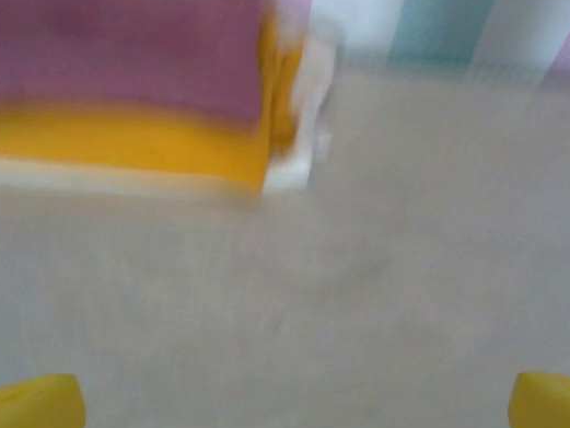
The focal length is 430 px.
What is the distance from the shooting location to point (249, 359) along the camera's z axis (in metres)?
0.220

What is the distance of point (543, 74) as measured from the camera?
46.5cm

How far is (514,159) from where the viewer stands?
347mm

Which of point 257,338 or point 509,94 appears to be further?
point 509,94

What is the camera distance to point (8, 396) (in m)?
0.079

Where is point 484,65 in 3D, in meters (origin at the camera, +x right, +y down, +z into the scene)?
(0.213, -0.159, 0.461)

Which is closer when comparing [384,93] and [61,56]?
[61,56]

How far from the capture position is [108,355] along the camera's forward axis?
8.51 inches

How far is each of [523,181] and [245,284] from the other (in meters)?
0.232

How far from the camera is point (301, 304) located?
0.243 metres

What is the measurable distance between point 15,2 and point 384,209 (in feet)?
1.050

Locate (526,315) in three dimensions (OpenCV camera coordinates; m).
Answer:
(0.143, 0.060, 0.248)

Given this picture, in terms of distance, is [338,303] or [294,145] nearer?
[338,303]

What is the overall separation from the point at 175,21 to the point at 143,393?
0.924 feet

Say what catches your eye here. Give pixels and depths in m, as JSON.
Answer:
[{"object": "dusty mauve shirt", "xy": [101, 58], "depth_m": 0.300}, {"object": "white shirt", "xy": [310, 102], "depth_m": 0.350}, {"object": "mustard yellow shirt", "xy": [113, 146], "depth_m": 0.279}]

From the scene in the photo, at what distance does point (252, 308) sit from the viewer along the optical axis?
240 millimetres

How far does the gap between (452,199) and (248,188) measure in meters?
0.147

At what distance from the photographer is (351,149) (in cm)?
33.9
